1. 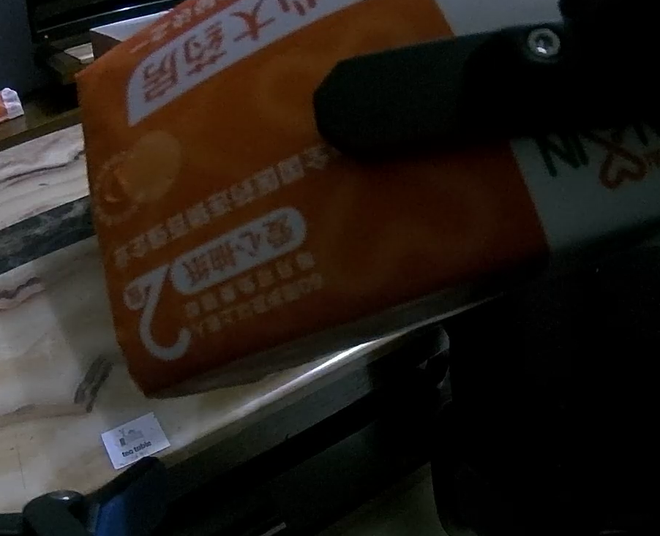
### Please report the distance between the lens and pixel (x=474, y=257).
roughly 3.2 in

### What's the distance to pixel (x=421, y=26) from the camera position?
roughly 3.4 in

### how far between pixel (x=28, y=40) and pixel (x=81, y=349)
roughly 59.7 in

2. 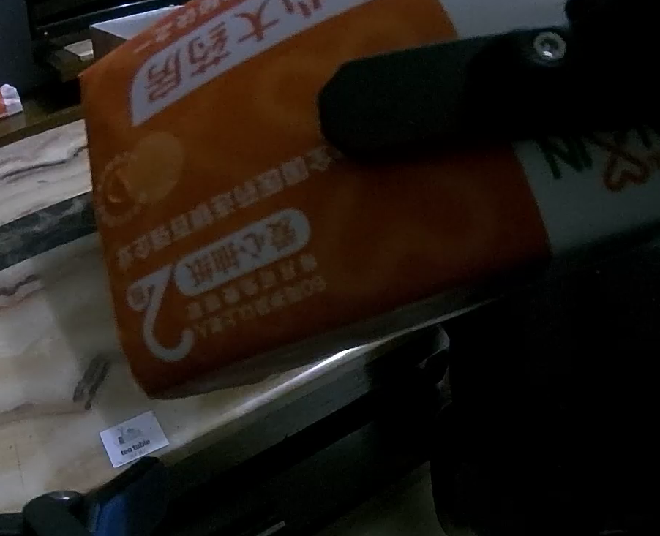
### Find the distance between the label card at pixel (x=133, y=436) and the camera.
roughly 14.3 in

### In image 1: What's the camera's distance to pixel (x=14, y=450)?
roughly 13.6 in

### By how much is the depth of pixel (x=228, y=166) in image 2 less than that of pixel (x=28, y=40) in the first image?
53.7 in

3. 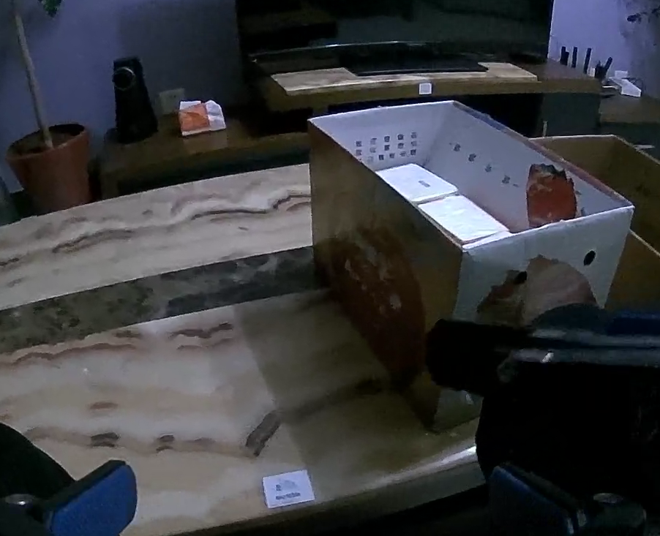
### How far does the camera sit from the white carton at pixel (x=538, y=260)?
roughly 17.2 in

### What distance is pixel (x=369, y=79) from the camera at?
roughly 62.3 in

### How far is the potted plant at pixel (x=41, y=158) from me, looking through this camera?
roughly 53.2 in

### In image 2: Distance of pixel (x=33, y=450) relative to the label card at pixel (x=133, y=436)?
roughly 3.2 in

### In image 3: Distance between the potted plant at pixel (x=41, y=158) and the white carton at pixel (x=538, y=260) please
roughly 54.0 in

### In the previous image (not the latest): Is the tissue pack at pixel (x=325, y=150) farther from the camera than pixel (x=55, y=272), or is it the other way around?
pixel (x=55, y=272)

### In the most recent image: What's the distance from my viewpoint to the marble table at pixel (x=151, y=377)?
roughly 23.2 in

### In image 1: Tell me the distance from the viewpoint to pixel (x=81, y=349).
roughly 17.1 in

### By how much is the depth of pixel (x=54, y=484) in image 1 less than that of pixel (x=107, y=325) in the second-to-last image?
5.2 in

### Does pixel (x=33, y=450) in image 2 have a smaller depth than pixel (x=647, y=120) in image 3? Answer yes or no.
yes

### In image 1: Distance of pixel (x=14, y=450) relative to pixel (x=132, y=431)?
roughly 3.9 in

